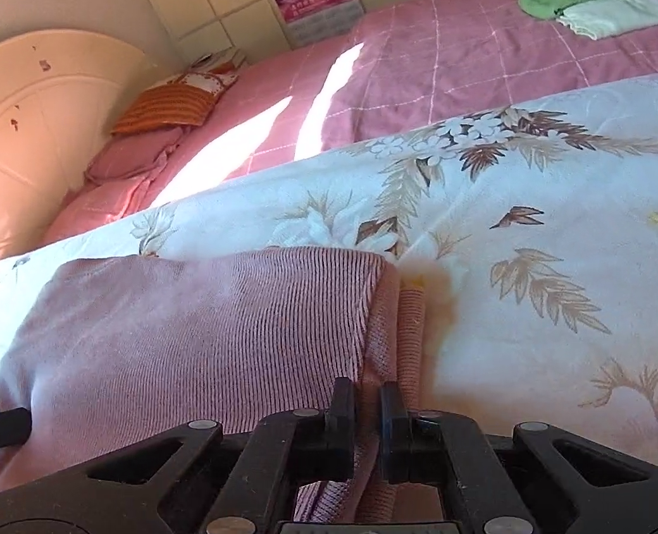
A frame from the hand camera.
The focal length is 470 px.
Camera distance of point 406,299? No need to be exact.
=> Point 406,299 sits about 19 cm away.
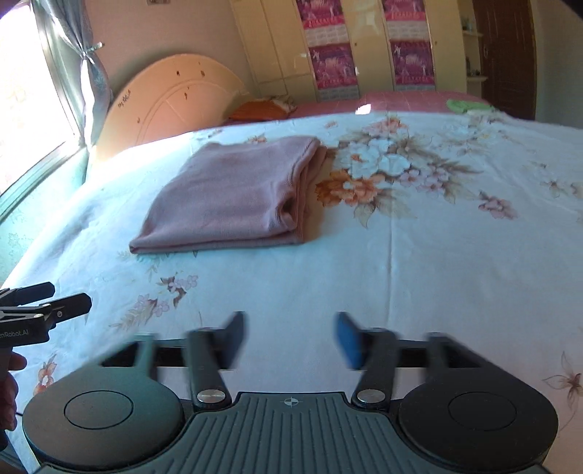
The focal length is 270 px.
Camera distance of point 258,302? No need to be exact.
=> Point 258,302 sits about 23 cm away.
